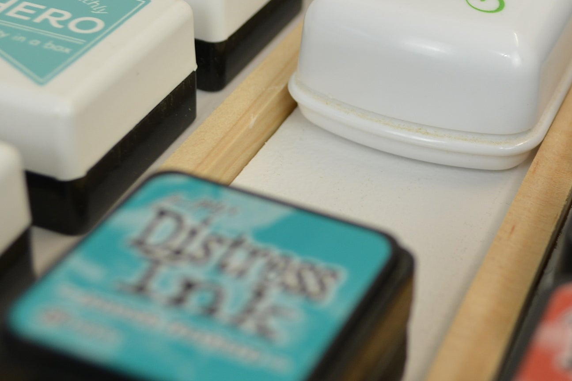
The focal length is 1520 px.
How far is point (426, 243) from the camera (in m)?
0.164
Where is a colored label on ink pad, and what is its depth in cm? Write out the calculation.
Pixel: (206, 294)
Edge pixels: (13, 307), (376, 279)
Size in pixels = sqrt((376 - 13)^2 + (307 - 279)^2) = 364 px
True size ≈ 3.2 cm
Distance from the camera = focal length * true size / size in pixels = 1520 * 3.2 / 364 = 13.4 cm
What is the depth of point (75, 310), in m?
0.131
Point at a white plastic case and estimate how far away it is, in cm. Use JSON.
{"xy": [457, 25], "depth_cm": 16.6}
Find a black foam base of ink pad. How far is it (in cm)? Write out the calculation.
Pixel: (111, 168)
Edge pixels: (35, 225), (195, 99)
Size in pixels = sqrt((195 - 35)^2 + (225 - 99)^2) = 204 px
True size ≈ 2.1 cm
Distance from the camera = focal length * true size / size in pixels = 1520 * 2.1 / 204 = 15.6 cm
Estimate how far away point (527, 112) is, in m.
0.168
